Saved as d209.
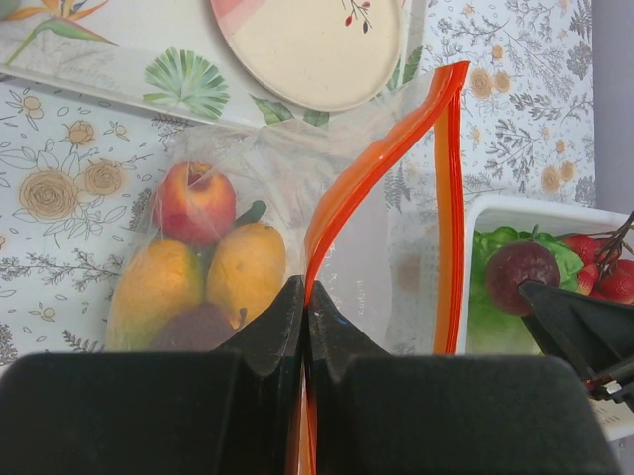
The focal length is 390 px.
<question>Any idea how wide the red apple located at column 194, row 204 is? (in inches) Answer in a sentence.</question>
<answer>To grasp the red apple located at column 194, row 204, the gripper must open about 2.5in.</answer>
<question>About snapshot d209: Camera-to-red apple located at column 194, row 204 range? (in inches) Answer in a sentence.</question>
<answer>Looking through the camera, the red apple located at column 194, row 204 is about 11.2in away.</answer>
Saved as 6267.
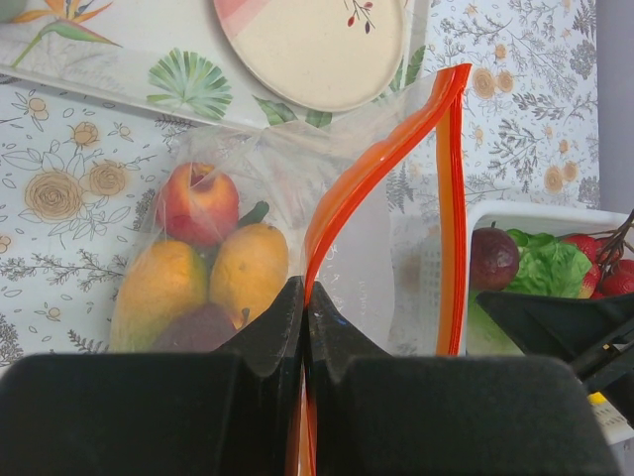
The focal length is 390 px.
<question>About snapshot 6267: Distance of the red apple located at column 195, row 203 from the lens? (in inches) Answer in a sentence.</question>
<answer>The camera is separated from the red apple located at column 195, row 203 by 11.0in.</answer>
